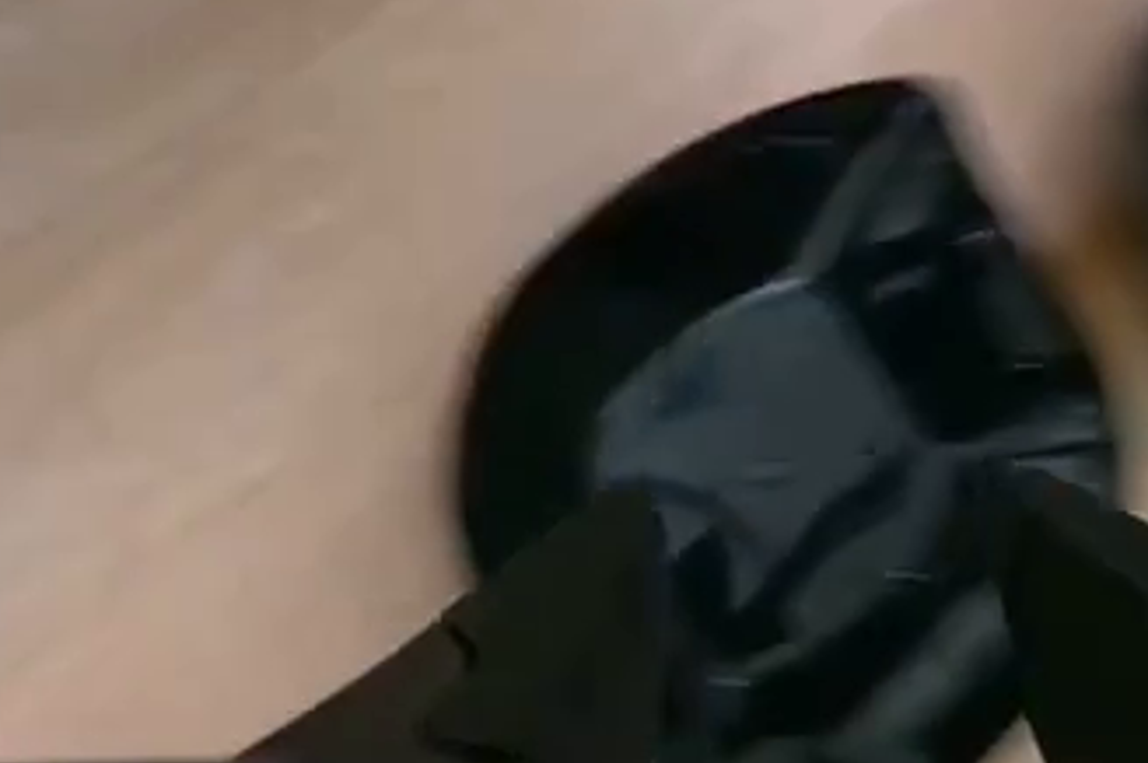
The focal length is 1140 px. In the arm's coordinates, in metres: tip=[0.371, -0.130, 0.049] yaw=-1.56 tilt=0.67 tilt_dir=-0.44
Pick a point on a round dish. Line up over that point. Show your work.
Round dish: pixel (778, 477)
Spot straight below the gripper: (695, 530)
Error right in the picture: about 0.011 m
Error up in the picture: about 0.007 m
Picture right, in the arm's axes = (cos(yaw), sin(yaw)) = (cos(-1.56), sin(-1.56)) = (0.011, -1.000)
Picture up, in the arm's axes = (-sin(yaw), cos(yaw)) = (1.000, 0.011)
Move = error right * picture right + error up * picture up = 0.011 * (0.011, -1.000) + 0.007 * (1.000, 0.011) = (0.007, -0.011) m
New position = tip + move = (0.371, -0.130) + (0.007, -0.011) = (0.378, -0.141) m
Distance to move = sqrt(0.007^2 + (-0.011)^2) = 0.013 m
Lined up to begin with (within 0.02 m)? 0.013 < 0.02, so yes
